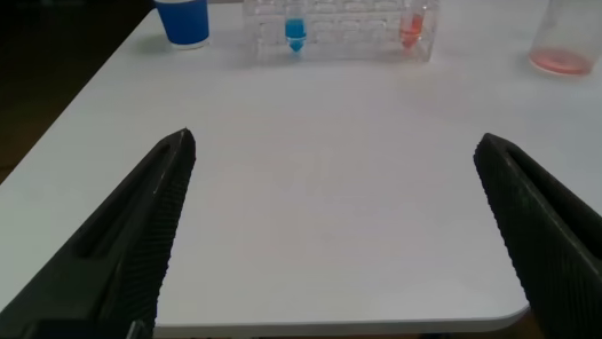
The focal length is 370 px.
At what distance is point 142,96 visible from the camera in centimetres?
42.9

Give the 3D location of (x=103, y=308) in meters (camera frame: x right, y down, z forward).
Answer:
(-0.035, 0.025, 0.066)

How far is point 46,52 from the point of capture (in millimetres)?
2287

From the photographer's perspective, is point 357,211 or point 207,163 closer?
point 357,211

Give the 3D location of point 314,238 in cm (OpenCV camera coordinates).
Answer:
(1.0, 5.1, 27.7)

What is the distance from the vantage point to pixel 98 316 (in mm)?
65

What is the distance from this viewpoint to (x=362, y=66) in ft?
1.53

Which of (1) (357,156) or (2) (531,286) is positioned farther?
(1) (357,156)

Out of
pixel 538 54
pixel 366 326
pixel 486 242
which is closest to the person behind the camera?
pixel 366 326

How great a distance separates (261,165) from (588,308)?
0.937ft

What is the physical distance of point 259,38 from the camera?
47.0 cm

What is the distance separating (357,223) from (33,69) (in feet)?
8.29

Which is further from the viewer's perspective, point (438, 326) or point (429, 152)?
point (429, 152)

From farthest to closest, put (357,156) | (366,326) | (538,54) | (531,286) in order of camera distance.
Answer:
(538,54), (357,156), (366,326), (531,286)

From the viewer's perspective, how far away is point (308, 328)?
232 millimetres

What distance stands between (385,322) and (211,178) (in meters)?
0.18

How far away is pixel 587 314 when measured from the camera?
6.7cm

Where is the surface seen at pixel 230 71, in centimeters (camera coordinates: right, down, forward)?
(-9.0, -12.5, 46.9)

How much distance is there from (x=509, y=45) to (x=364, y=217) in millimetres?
384

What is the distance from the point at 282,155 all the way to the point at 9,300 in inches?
8.91

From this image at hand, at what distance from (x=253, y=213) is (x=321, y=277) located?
0.254ft

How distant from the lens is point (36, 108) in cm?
183.1

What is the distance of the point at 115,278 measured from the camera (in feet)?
0.23
